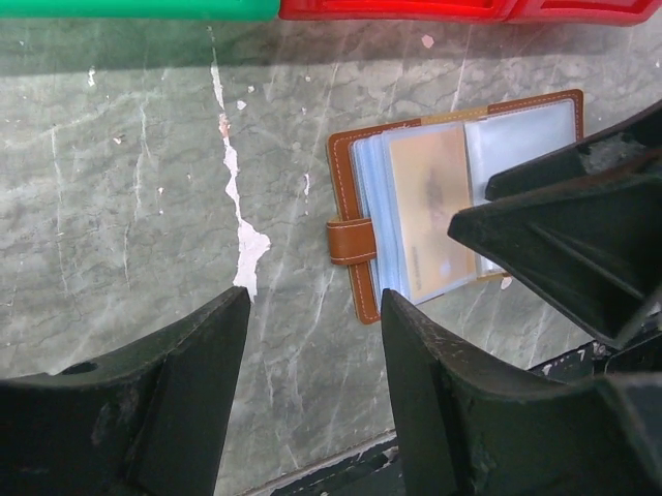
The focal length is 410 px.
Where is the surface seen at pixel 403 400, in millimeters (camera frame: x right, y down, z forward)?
(20, 40, 108)

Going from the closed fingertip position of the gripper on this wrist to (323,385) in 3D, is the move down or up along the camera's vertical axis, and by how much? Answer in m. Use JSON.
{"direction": "down", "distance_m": 0.056}

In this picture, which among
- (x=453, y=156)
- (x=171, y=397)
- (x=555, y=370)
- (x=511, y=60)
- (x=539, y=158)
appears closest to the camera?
(x=171, y=397)

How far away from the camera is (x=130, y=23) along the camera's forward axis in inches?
6.29

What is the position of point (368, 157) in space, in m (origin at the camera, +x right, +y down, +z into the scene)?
(0.019, -0.046, 0.201)

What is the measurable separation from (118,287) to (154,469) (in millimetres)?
118

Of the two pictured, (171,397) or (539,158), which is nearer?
(171,397)

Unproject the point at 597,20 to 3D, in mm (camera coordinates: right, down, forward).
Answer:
(155, -134, 233)

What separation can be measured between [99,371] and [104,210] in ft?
0.368

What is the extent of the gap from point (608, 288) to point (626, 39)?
0.244 meters

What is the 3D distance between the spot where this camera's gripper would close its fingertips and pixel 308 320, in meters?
0.068

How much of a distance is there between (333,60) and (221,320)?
14.5 centimetres

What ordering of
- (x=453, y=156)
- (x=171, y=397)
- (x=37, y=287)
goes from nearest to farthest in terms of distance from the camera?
(x=171, y=397) < (x=37, y=287) < (x=453, y=156)

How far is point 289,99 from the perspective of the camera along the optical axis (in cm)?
19.2

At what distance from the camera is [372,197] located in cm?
20.4

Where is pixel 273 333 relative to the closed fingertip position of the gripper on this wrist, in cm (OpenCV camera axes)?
(-3.0, 2.3, 5.6)

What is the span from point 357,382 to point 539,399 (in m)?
0.200

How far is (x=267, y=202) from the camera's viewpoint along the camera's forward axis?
194 mm

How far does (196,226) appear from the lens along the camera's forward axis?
0.182m

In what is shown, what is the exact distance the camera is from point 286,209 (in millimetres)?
199

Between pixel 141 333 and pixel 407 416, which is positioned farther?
pixel 141 333

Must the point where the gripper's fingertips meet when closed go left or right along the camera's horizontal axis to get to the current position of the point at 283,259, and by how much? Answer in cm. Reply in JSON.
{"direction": "left", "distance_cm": 2.4}

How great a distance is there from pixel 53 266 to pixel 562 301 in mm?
204

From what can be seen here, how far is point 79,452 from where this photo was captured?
0.181ft

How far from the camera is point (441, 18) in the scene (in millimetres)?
190

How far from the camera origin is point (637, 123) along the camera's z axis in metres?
0.172
